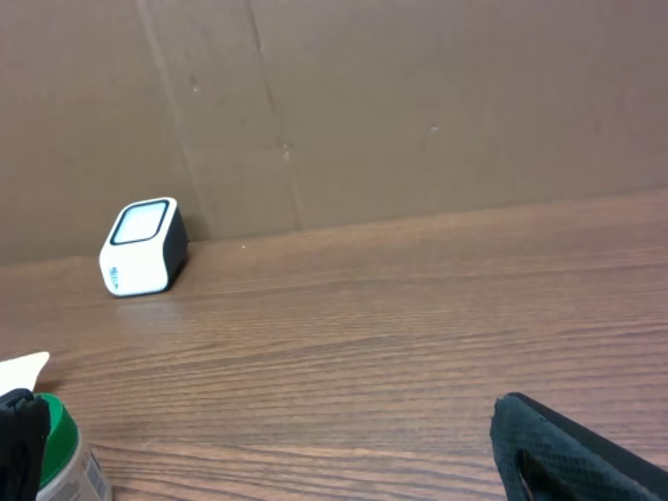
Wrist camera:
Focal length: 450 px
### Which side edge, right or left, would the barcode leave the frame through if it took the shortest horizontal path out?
left

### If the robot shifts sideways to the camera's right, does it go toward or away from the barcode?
away from

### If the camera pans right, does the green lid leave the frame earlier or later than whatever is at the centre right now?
earlier

